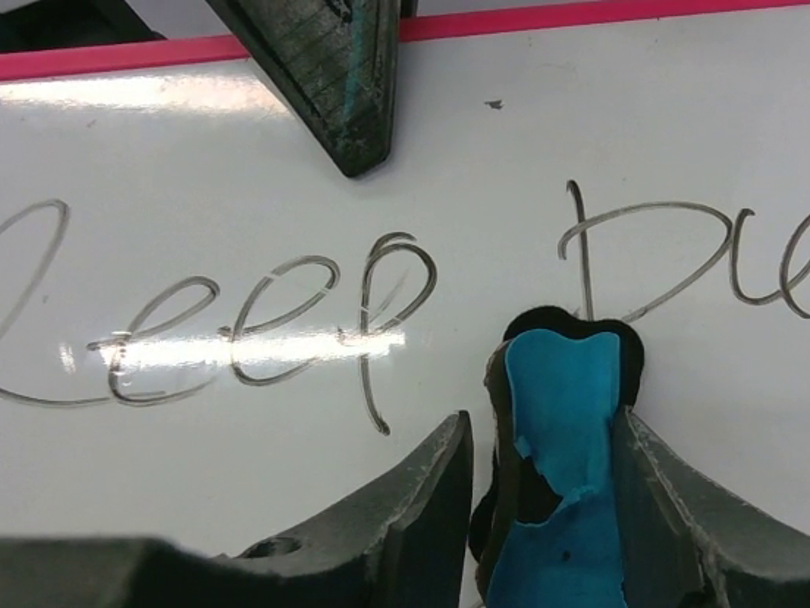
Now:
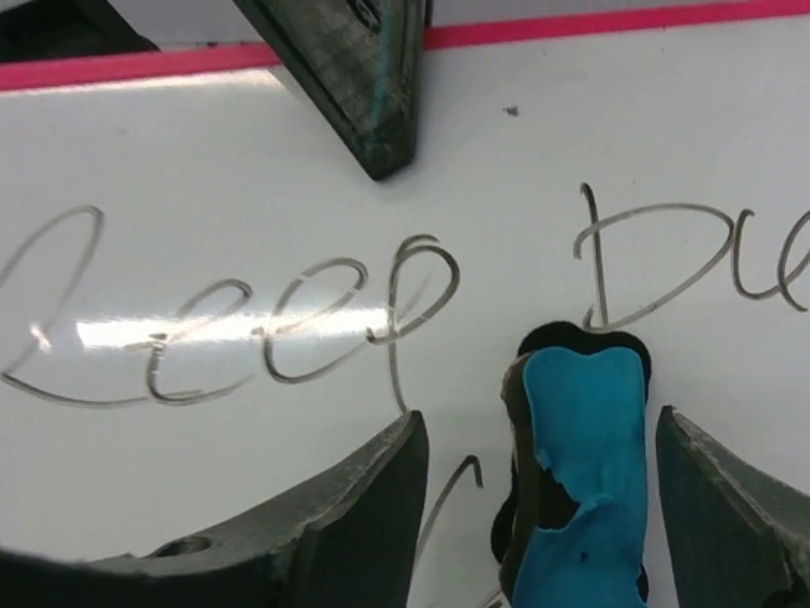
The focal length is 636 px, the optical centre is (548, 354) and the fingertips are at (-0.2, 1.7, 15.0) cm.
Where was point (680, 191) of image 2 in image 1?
[675, 189]
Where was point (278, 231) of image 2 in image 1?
[248, 227]
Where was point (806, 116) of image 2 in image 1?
out of view
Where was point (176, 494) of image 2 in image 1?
[138, 498]
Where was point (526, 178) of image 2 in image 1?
[509, 174]
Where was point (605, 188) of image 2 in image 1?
[593, 186]
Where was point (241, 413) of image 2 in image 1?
[207, 415]
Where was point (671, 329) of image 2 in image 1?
[662, 335]
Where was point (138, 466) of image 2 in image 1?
[99, 468]
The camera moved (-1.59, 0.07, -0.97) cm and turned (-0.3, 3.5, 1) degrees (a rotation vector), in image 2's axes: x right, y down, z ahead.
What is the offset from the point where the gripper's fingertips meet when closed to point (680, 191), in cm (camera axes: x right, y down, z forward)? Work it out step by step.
Same point in image 1: (675, 189)
Lens distortion: small
Without the rotation = (675, 189) rotated by (0.3, -3.5, -1) degrees = (632, 185)
Shift in x = 632 − 680 = -48 px
Pixels from centre = 632 − 548 = 84 px
Depth = (focal length × move right − pixels from centre × move ahead) / shift = (636 × (-1.59) − 84 × (-0.97)) / (-48) = (-1011.24 − (-81.48)) / (-48) = -929.76 / (-48) = 19.4 cm
Right of the camera = (x − centre x) × depth / focal length = (680 − 548) × 19.4 / 636 = 4.0 cm
Down from the camera = (y − centre y) × depth / focal length = (191 − 354) × 19.4 / 636 = -5.0 cm
From the fingertips = (right, down, depth) − fingertips = (4.0, -5.0, 19.4) − (-0.2, 1.7, 15.0) = (4.2, -6.7, 4.4) cm
Would closing now pinch that exact spot? no
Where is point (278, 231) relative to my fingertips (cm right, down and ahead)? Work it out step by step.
Same point in image 1: (248, 227)
Lens distortion: small
Without the rotation = (248, 227) rotated by (0.3, -3.5, -1) degrees = (196, 225)
Shift in x = 196 − 278 = -82 px
Pixels from centre = 196 − 548 = -352 px
Depth = (focal length × move right − pixels from centre × move ahead) / shift = (636 × (-1.59) − (-352) × (-0.97)) / (-82) = (-1011.24 − 341.44) / (-82) = -1352.68 / (-82) = 16.5 cm
Right of the camera = (x − centre x) × depth / focal length = (278 − 548) × 16.5 / 636 = -7.0 cm
Down from the camera = (y − centre y) × depth / focal length = (231 − 354) × 16.5 / 636 = -3.2 cm
From the fingertips = (right, down, depth) − fingertips = (-7.0, -3.2, 16.5) − (-0.2, 1.7, 15.0) = (-6.8, -4.9, 1.5) cm
Would closing now pinch that exact spot? no
